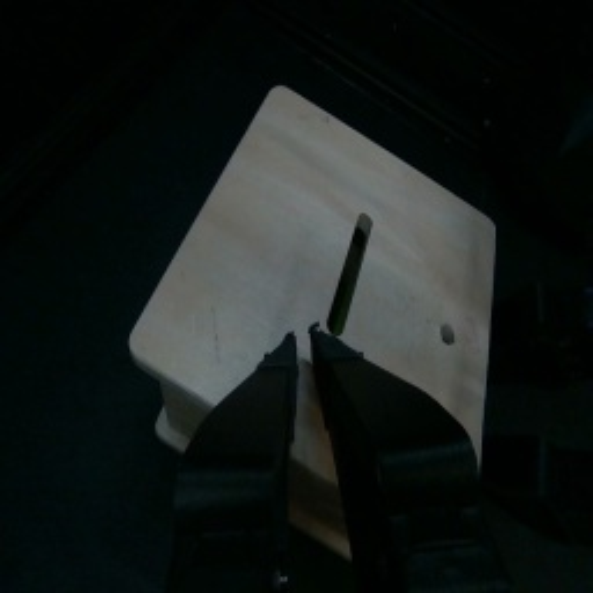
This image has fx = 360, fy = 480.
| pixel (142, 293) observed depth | 26 cm |
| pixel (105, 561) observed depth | 20 cm |
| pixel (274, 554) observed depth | 7 cm |
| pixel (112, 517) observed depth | 21 cm |
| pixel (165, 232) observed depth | 28 cm |
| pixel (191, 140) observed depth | 32 cm |
